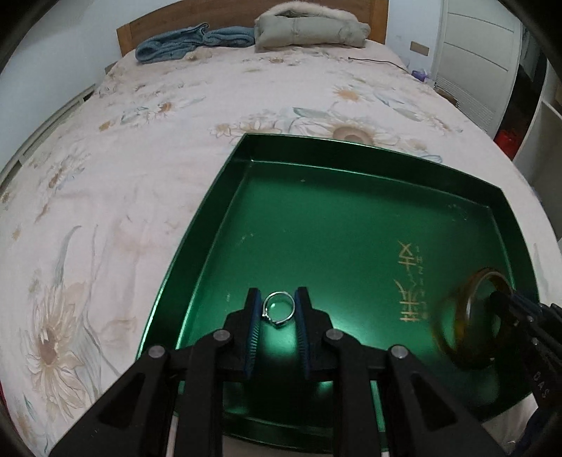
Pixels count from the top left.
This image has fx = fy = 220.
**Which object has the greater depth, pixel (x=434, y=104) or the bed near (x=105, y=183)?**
Pixel (x=434, y=104).

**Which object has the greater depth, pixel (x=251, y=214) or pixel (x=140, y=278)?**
Pixel (x=251, y=214).

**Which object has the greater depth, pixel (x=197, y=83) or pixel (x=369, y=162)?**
Pixel (x=197, y=83).

